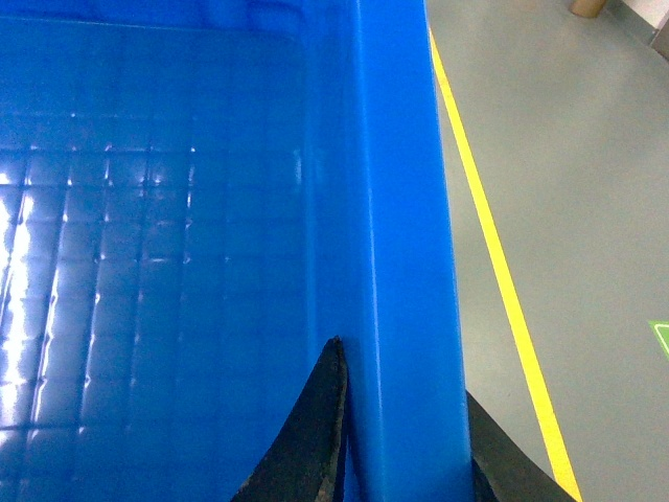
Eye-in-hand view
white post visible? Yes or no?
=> No.
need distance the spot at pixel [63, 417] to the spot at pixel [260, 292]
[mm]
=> 109
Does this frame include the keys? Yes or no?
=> No.
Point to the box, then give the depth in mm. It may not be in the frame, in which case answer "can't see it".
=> [157, 261], 219 mm
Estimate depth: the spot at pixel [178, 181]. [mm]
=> 230
